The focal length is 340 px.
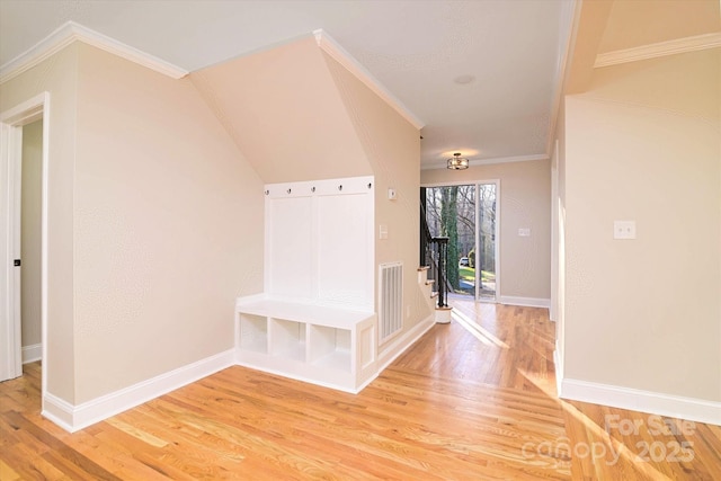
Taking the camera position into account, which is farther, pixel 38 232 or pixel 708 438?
pixel 38 232

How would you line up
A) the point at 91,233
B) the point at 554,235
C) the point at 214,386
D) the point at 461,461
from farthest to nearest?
the point at 554,235, the point at 214,386, the point at 91,233, the point at 461,461

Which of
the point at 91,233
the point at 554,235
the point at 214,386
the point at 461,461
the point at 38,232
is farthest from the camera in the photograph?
the point at 554,235

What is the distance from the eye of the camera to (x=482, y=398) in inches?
95.7

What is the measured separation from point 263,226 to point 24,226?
2.03 m

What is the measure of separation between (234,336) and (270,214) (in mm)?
1189

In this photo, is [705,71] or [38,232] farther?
[38,232]

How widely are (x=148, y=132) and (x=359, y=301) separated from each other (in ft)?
6.67

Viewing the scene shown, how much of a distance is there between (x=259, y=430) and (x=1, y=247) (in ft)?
8.17

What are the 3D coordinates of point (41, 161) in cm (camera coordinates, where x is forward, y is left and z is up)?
(317, 295, 73)

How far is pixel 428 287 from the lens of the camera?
4273 mm

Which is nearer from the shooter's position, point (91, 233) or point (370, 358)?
point (91, 233)

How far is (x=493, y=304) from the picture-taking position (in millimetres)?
5770

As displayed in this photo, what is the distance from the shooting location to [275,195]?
3.38m

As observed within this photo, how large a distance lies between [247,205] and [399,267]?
157 centimetres

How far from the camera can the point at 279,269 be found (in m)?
3.37

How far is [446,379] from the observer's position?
9.10ft

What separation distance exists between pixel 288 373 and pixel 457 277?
14.2 ft

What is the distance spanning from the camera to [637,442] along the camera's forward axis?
6.24ft

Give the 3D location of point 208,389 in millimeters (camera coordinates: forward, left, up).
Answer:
(2578, 1139, -1118)

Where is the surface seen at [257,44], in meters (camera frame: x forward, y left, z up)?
(2.21, 0.66, 1.26)

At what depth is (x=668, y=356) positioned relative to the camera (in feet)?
7.16

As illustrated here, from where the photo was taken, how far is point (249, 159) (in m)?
3.21
